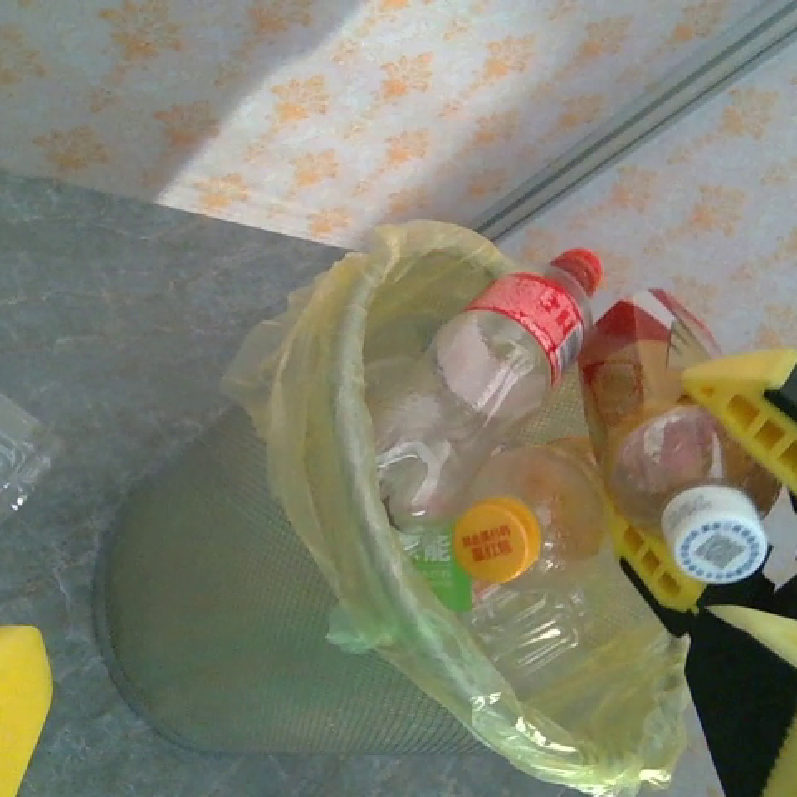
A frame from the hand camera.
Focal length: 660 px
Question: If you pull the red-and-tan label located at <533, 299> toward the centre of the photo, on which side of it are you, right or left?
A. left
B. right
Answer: A

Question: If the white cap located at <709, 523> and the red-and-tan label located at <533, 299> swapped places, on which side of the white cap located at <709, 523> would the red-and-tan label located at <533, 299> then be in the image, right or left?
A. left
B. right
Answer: B

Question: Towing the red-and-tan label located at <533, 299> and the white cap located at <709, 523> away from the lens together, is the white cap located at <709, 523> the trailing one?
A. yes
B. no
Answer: A

